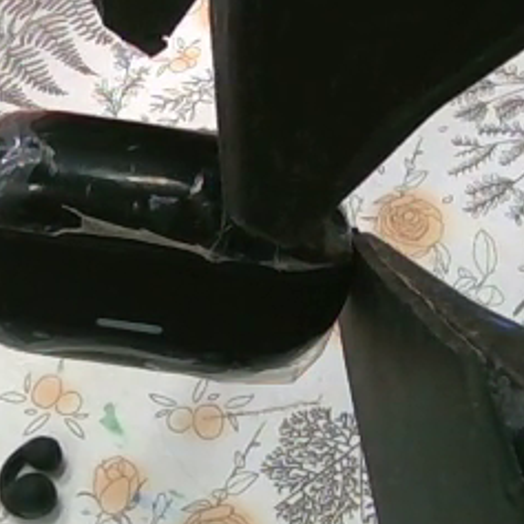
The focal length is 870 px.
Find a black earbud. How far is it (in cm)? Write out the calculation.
Position in the image: (29, 496)
Opposite edges: (22, 518), (36, 438)
Apparent span = √((36 - 22)² + (518 - 438)²) = 81 px
Actual span ≈ 2.6 cm
Distance = focal length · actual span / apparent span = 870 · 2.6 / 81 = 27.9 cm
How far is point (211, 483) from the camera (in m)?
0.29
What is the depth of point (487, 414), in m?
0.09
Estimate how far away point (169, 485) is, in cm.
29.6
